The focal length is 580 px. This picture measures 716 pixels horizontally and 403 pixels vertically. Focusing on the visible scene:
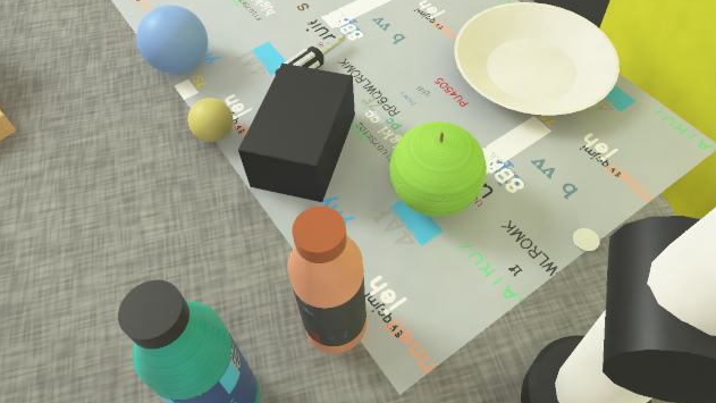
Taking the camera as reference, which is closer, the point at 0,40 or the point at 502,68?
the point at 502,68

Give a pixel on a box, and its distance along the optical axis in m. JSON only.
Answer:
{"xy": [298, 132], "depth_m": 0.478}

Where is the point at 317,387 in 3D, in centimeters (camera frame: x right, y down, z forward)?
(-2.8, 13.1, 42.0)

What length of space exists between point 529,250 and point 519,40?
9.76 inches

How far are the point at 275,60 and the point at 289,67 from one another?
0.09 metres

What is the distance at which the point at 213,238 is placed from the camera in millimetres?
490

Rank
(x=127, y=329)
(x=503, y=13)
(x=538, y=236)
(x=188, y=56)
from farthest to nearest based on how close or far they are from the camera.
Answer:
(x=503, y=13) > (x=188, y=56) > (x=538, y=236) > (x=127, y=329)

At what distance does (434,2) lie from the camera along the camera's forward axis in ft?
2.12

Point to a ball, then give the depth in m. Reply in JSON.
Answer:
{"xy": [171, 39], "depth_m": 0.545}

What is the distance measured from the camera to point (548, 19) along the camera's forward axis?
600 millimetres

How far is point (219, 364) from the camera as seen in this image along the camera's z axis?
32.2 cm

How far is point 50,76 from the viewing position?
602 millimetres

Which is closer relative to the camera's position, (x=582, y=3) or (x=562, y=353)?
(x=562, y=353)

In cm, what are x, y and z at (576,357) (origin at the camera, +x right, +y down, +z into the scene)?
(12.6, 8.9, 33.5)

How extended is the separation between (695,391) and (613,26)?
857 millimetres

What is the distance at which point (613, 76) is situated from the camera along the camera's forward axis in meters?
0.54

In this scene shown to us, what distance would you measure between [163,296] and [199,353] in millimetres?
39

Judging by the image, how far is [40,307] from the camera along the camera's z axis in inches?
18.23

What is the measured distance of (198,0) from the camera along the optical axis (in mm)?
661

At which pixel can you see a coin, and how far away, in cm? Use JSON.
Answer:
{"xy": [586, 240], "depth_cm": 47.2}
